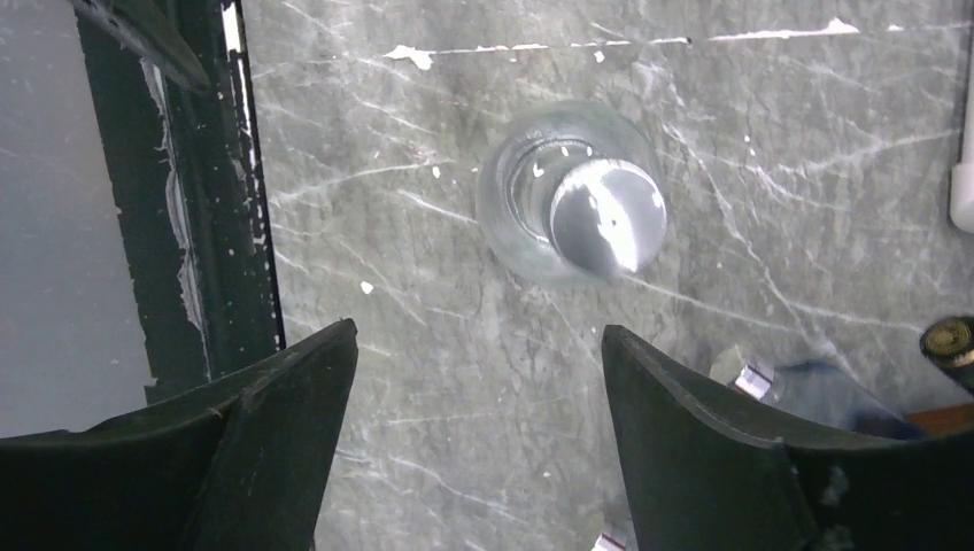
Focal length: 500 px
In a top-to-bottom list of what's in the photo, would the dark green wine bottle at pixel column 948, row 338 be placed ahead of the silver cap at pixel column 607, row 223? No.
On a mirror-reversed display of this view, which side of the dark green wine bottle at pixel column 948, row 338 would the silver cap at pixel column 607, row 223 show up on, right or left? Right.
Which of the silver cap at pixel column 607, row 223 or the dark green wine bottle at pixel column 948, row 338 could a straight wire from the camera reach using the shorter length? The silver cap.
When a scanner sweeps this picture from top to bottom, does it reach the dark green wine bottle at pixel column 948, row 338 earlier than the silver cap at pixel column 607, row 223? No.
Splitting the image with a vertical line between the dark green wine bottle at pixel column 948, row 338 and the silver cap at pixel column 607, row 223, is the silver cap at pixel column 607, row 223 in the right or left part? Left.
